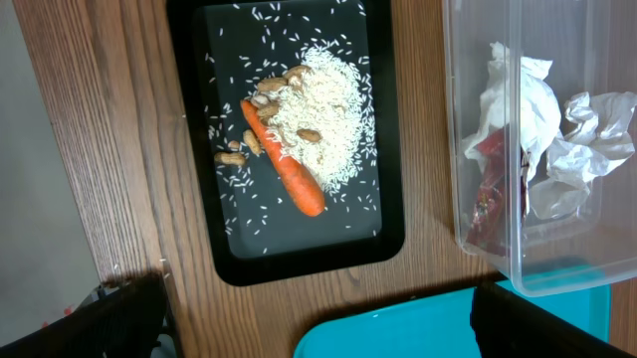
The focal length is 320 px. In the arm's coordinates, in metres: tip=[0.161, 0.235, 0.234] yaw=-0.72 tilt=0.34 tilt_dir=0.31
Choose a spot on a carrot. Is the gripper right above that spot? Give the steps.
Carrot: pixel (304, 190)
Where the gripper would land: (275, 175)
Offset right in the image: about 0.026 m
Offset up in the image: about -0.012 m
Image right, in the arm's axes = (cos(yaw), sin(yaw)) = (cos(-0.72), sin(-0.72)) = (0.752, -0.659)
Image up, in the arm's axes = (-sin(yaw), cos(yaw)) = (0.659, 0.752)
Move = offset right * image right + offset up * image up = 0.026 * (0.752, -0.659) + (-0.012) * (0.659, 0.752) = (0.012, -0.026) m
New position = tip + move = (0.161, 0.235) + (0.012, -0.026) = (0.173, 0.209) m
Distance to move = sqrt(0.012^2 + (-0.026)^2) = 0.029 m
Lined up (within 0.02 m)? 0.029 >= 0.02, so no
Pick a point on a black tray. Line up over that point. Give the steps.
Black tray: pixel (352, 237)
Where the gripper would land: (275, 175)
Offset right in the image: about 0.083 m
Offset up in the image: about -0.071 m
Image right, in the arm's axes = (cos(yaw), sin(yaw)) = (cos(-0.72), sin(-0.72)) = (0.752, -0.659)
Image up, in the arm's axes = (-sin(yaw), cos(yaw)) = (0.659, 0.752)
Move = offset right * image right + offset up * image up = 0.083 * (0.752, -0.659) + (-0.071) * (0.659, 0.752) = (0.016, -0.108) m
New position = tip + move = (0.161, 0.235) + (0.016, -0.108) = (0.177, 0.127) m
Distance to move = sqrt(0.016^2 + (-0.108)^2) = 0.109 m
Lined up already (within 0.02 m)? 0.109 >= 0.02, so no
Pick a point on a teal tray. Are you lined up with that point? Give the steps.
Teal tray: pixel (416, 328)
Where the gripper would land: (275, 175)
Offset right in the image: about 0.168 m
Offset up in the image: about -0.192 m
Image right, in the arm's axes = (cos(yaw), sin(yaw)) = (cos(-0.72), sin(-0.72)) = (0.752, -0.659)
Image up, in the arm's axes = (-sin(yaw), cos(yaw)) = (0.659, 0.752)
Move = offset right * image right + offset up * image up = 0.168 * (0.752, -0.659) + (-0.192) * (0.659, 0.752) = (0.000, -0.255) m
New position = tip + move = (0.161, 0.235) + (0.000, -0.255) = (0.161, -0.020) m
Distance to move = sqrt(0.000^2 + (-0.255)^2) = 0.255 m
Lined up (within 0.02 m)? 0.255 >= 0.02, so no
